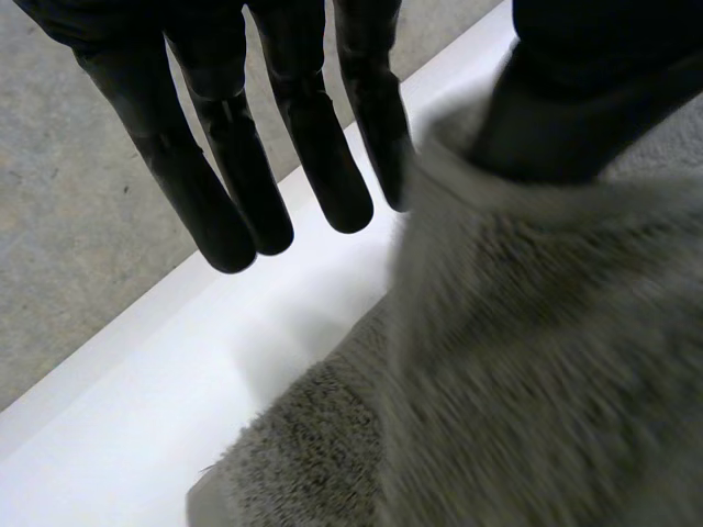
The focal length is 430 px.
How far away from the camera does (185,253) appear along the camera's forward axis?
0.509 meters

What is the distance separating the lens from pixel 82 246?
0.459 metres

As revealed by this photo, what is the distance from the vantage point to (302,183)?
50.8 cm

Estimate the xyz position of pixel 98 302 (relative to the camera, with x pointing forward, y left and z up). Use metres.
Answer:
(0.475, 0.282, -0.039)

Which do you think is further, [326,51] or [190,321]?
[326,51]

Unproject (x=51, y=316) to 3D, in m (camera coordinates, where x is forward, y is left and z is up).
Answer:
(0.456, 0.322, -0.053)

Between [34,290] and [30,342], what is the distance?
0.183ft

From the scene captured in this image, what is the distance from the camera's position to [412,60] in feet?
2.006

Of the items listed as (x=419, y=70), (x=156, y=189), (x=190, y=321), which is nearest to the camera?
(x=190, y=321)

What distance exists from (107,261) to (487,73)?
18.92 inches

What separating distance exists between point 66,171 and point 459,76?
45.7cm

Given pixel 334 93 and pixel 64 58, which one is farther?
pixel 334 93

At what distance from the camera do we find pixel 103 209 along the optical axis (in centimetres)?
46.3

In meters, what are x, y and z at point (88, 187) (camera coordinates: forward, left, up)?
(0.453, 0.280, 0.085)

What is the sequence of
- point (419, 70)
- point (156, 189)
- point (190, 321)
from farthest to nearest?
1. point (419, 70)
2. point (156, 189)
3. point (190, 321)

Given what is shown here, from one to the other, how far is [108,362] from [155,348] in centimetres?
6.0

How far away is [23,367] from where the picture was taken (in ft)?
1.482

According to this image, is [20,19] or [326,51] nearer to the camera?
[20,19]

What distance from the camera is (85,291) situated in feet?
1.533

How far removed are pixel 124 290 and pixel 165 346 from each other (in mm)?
152

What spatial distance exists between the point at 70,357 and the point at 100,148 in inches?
8.82

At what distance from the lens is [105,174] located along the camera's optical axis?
0.458 m

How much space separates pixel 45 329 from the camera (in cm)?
45.6
